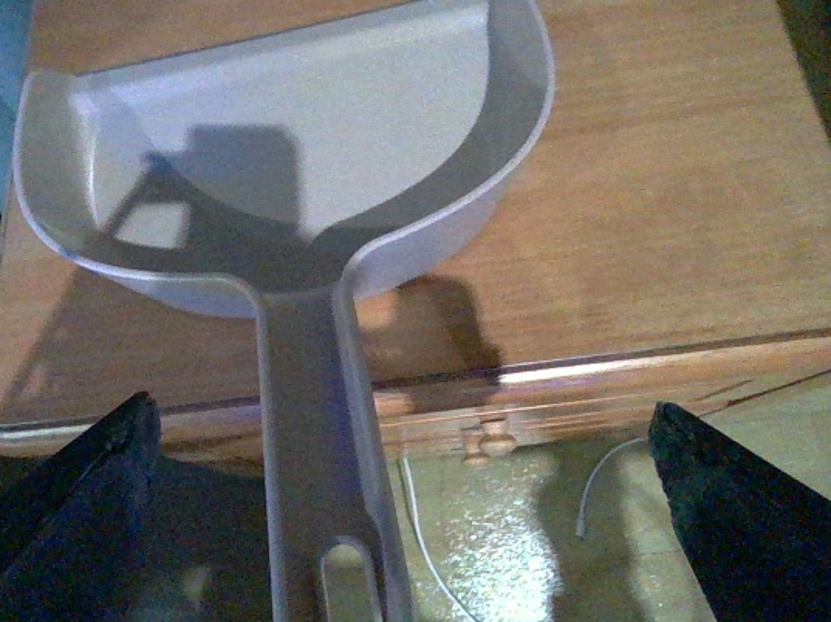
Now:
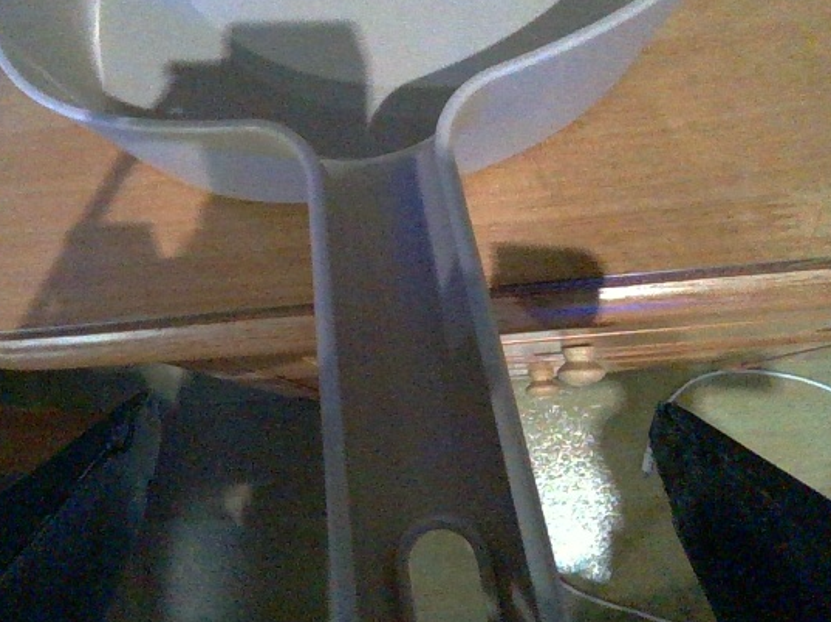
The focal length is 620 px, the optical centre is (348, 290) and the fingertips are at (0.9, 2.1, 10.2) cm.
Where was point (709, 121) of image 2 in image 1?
[551, 252]
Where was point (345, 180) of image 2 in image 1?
[279, 307]
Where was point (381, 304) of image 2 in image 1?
[306, 393]
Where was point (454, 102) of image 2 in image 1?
[352, 262]
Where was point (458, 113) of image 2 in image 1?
[353, 271]
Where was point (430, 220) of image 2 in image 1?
[339, 336]
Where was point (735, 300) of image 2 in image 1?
[581, 383]
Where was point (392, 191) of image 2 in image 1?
[313, 315]
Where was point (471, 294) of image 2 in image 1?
[363, 387]
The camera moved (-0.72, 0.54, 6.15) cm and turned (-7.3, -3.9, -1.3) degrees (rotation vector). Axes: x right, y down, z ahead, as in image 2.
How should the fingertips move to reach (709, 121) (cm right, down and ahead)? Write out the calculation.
Match in image 1: (551, 252)
Lens distortion: small
Without the rotation = (551, 252) rotated by (7.3, 3.9, 1.3) degrees = (604, 175)
Shift in x = 604 - 709 = -105 px
Pixels from centre = 604 - 348 = 256 px
Depth = (focal length * move right - pixels from centre * move ahead) / shift = (620 * (-0.72) - 256 * 6.15) / (-105) = (-446.4 - 1574.4) / (-105) = -2020.8 / (-105) = 19.2 cm
Right of the camera = (x - centre x) * depth / focal length = (709 - 348) * 19.2 / 620 = 11.2 cm
Down from the camera = (y - centre y) * depth / focal length = (121 - 290) * 19.2 / 620 = -5.2 cm
Offset = (right, down, depth) - fingertips = (11.2, -5.2, 19.2) - (0.9, 2.1, 10.2) = (10.3, -7.3, 9.0) cm
Would the fingertips close on that exact spot? no
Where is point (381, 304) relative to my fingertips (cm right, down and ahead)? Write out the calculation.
Match in image 1: (306, 393)
Lens distortion: small
Without the rotation = (306, 393) rotated by (7.3, 3.9, 1.3) degrees = (347, 312)
Shift in x = 347 - 381 = -34 px
Pixels from centre = 347 - 348 = -1 px
Depth = (focal length * move right - pixels from centre * move ahead) / shift = (620 * (-0.72) - (-1) * 6.15) / (-34) = (-446.4 - (-6.15)) / (-34) = -440.25 / (-34) = 12.9 cm
Right of the camera = (x - centre x) * depth / focal length = (381 - 348) * 12.9 / 620 = 0.7 cm
Down from the camera = (y - centre y) * depth / focal length = (304 - 290) * 12.9 / 620 = 0.3 cm
Offset = (right, down, depth) - fingertips = (0.7, 0.3, 12.9) - (0.9, 2.1, 10.2) = (-0.2, -1.8, 2.7) cm
Would the fingertips close on that exact spot? no
